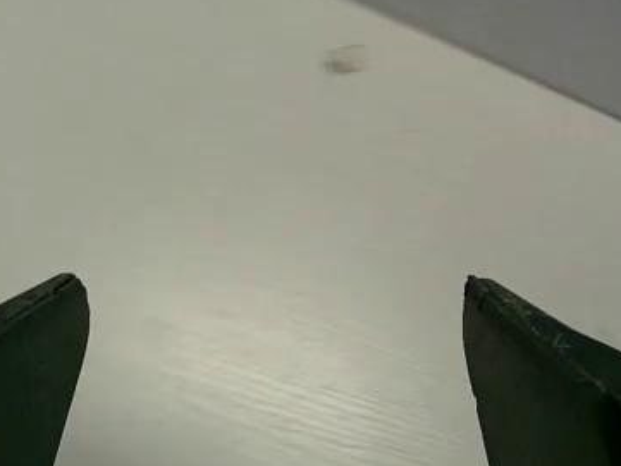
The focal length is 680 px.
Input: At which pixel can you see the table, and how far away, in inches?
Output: (310,227), 17 inches
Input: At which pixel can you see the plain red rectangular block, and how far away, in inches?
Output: Not in the image
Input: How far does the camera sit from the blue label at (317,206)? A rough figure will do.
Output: Not in this picture
